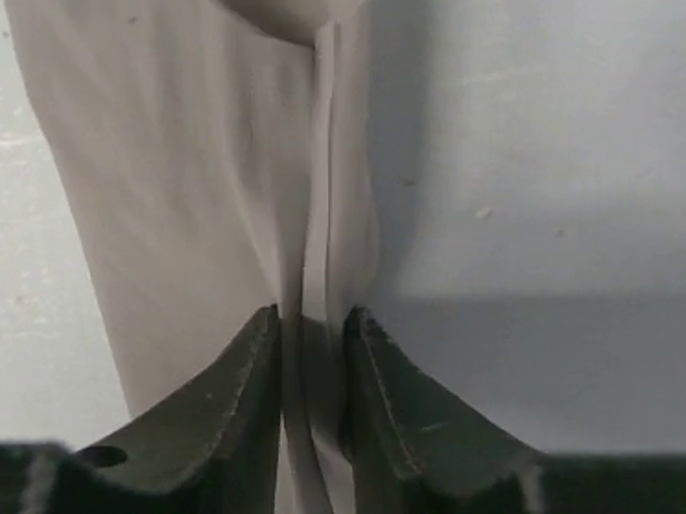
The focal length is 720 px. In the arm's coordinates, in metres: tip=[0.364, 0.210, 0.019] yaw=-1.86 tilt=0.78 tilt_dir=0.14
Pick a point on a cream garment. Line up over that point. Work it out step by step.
Cream garment: at (187, 2)
Where the gripper would land: (314, 324)
Error right in the image ≈ -0.024 m
Error up in the image ≈ 0.065 m
Image right, in the arm's axes = (cos(yaw), sin(yaw)) = (cos(-1.86), sin(-1.86)) = (-0.285, -0.958)
Image up, in the arm's axes = (-sin(yaw), cos(yaw)) = (0.958, -0.285)
Move = error right * image right + error up * image up = -0.024 * (-0.285, -0.958) + 0.065 * (0.958, -0.285) = (0.069, 0.004) m
Target = tip + move = (0.364, 0.210) + (0.069, 0.004) = (0.433, 0.214) m
Distance to move = sqrt(0.069^2 + 0.004^2) = 0.069 m
Already lined up (within 0.02 m)? 0.069 >= 0.02, so no
